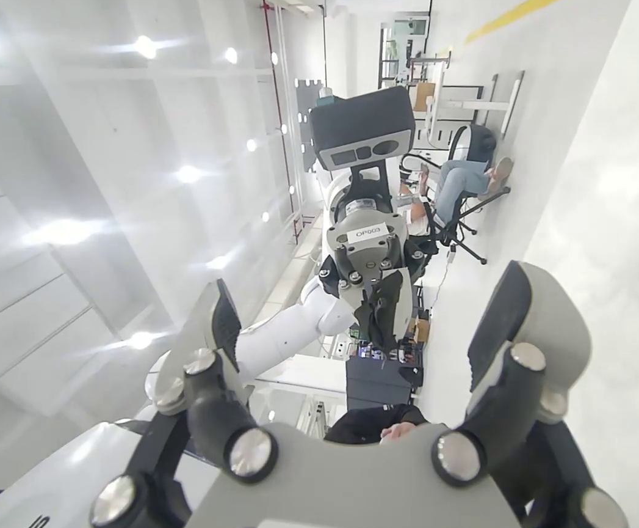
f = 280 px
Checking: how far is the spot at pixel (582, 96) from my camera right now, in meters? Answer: 1.245 m
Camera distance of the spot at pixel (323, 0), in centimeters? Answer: 564.0 cm
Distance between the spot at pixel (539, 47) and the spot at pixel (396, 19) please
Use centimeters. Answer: 500.1 cm
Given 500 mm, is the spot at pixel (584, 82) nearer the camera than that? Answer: no
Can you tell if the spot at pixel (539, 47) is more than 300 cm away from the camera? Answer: no
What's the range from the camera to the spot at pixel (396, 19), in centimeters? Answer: 532.4 cm
